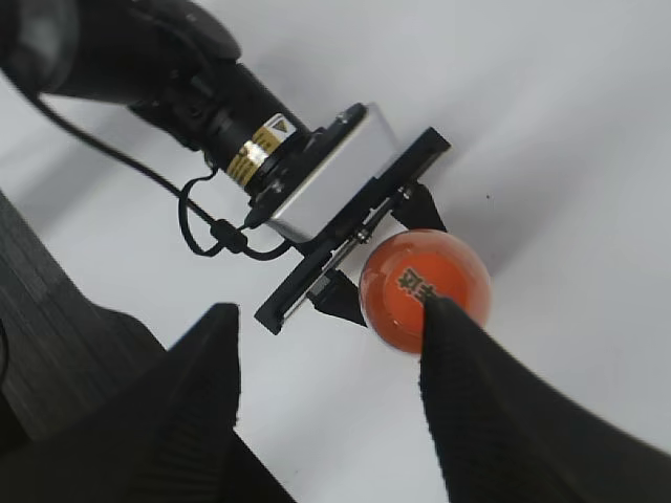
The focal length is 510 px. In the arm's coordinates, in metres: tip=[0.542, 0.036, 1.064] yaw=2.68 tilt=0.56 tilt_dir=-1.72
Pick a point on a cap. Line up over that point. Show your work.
Cap: pixel (421, 284)
Where the gripper would land: (370, 317)
Error right in the image ≈ 0.021 m
Error up in the image ≈ 0.012 m
Image right, in the arm's axes = (cos(yaw), sin(yaw)) = (cos(2.68), sin(2.68)) = (-0.895, 0.445)
Image up, in the arm's axes = (-sin(yaw), cos(yaw)) = (-0.445, -0.895)
Move = error right · image right + error up · image up = 0.021 · (-0.895, 0.445) + 0.012 · (-0.445, -0.895) = (-0.024, -0.001) m
Goal = tip + move = (0.542, 0.036) + (-0.024, -0.001) = (0.518, 0.035) m
Length of the move = √((-0.024)² + (-0.001)²) = 0.024 m
Lined up to begin with (within 0.02 m)? 0.024 ≥ 0.02, so no
